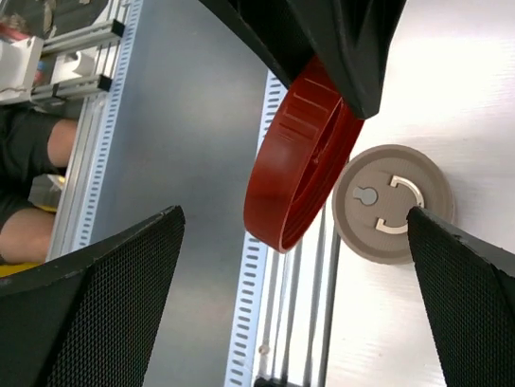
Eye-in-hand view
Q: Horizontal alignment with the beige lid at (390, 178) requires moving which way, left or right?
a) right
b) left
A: a
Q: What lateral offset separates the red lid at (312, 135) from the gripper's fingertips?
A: right 0.7 centimetres
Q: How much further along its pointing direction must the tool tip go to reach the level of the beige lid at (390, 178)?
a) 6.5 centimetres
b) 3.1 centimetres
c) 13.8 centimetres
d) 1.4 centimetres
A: c
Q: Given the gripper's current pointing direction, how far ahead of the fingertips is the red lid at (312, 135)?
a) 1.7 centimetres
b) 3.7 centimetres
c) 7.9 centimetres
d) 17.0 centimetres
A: a
